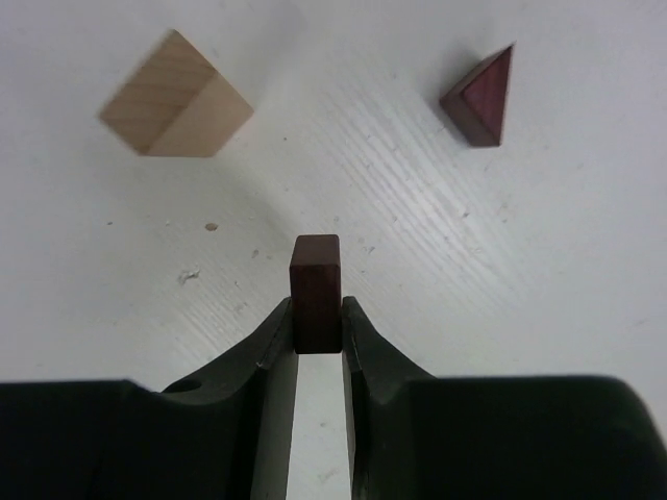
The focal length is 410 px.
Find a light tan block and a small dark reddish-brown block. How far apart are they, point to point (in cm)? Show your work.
Light tan block: pixel (178, 99), depth ≈ 10.4 cm
Small dark reddish-brown block: pixel (317, 272), depth ≈ 12.1 cm
Offset in the image plane ≈ 5.6 cm
Depth offset = 12.1 − 10.4 = 1.7 cm
Straight-line distance = √(offset in the image plane² + depth offset²) = √(5.6² + 1.7²) = 5.9 cm
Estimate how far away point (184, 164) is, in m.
0.19
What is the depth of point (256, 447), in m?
0.07
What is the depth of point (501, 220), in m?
0.21
